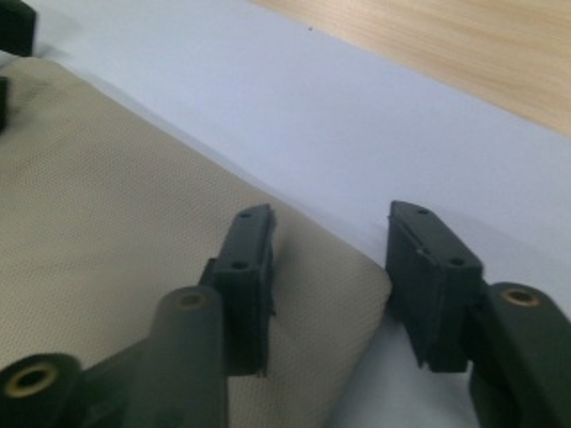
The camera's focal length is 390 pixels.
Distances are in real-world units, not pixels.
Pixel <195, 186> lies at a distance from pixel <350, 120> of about 57 mm.
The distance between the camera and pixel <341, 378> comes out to 80 mm.
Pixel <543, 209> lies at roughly 107 mm from the camera.
